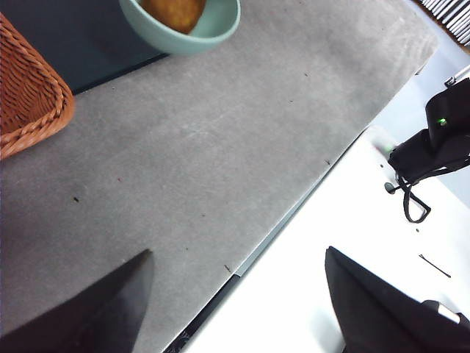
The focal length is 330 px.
For a straight-on approach to the bowl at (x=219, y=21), shift the end effector 0.027 metres to the left and 0.105 metres up.
Ignoring sideways offset, the wicker basket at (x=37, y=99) is ahead of the fingertips along the gripper's axis by 0.190 metres.
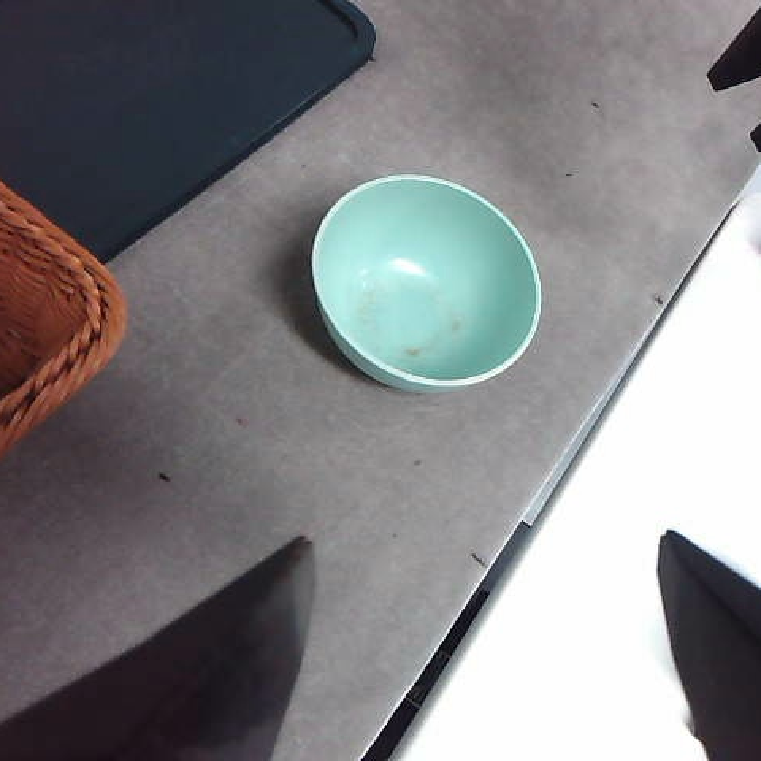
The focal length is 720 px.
Ignoring sideways offset, the wicker basket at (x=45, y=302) is ahead of the fingertips along the gripper's axis by 0.197 metres.
